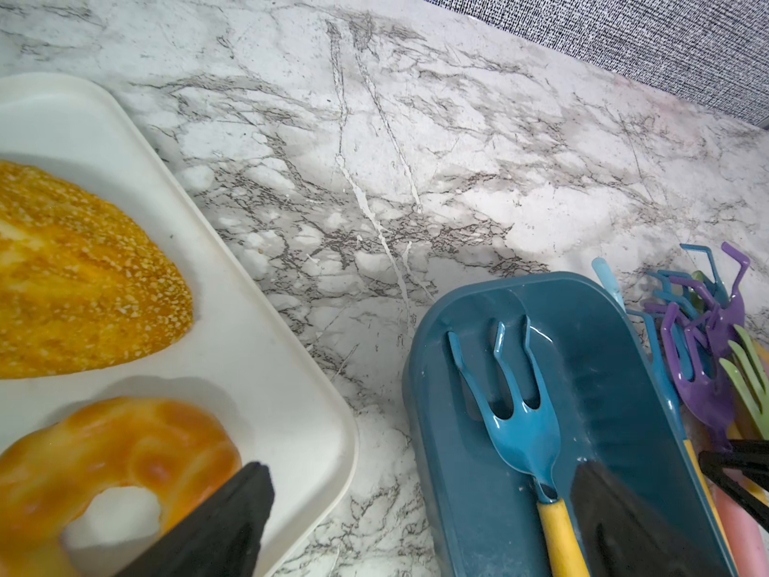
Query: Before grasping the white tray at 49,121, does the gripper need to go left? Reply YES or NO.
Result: YES
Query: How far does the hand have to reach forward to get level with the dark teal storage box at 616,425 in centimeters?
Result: 10.0 cm
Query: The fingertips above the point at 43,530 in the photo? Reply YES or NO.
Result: YES
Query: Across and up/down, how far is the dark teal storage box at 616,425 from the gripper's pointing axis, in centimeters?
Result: right: 13.9 cm; down: 9.1 cm
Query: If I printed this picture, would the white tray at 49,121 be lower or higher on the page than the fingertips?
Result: higher
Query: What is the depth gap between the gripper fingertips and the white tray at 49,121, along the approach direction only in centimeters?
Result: 16.2 cm
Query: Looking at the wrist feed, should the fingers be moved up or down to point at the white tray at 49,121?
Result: up
